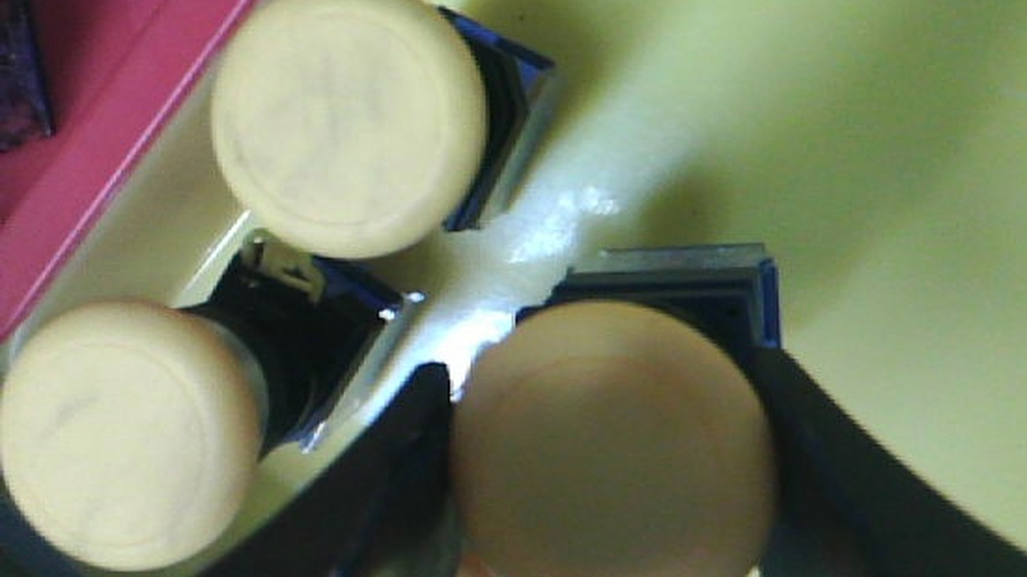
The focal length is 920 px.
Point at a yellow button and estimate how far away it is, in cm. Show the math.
Pixel: (131, 413)
Edge pixels: (130, 301), (130, 568)
Apparent span = 568 - 301 = 267 px
True span ≈ 3.8 cm
Distance = focal length × true span / apparent span = 920 × 3.8 / 267 = 13.1 cm
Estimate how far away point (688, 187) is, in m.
0.19
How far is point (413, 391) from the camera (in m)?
0.11
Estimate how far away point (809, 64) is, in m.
0.19
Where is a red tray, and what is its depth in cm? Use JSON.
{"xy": [122, 23], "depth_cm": 20.6}
